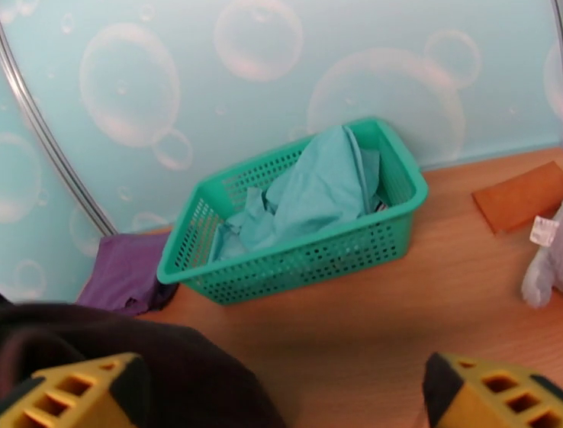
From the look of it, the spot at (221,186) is 0.58 meters from the camera.
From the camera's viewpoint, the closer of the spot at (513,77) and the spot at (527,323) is the spot at (527,323).
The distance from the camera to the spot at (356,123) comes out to 0.50 meters.
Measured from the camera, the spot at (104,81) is 0.58 meters away.
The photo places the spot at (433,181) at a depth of 0.47 meters.
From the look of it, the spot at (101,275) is 0.62 meters from the camera.
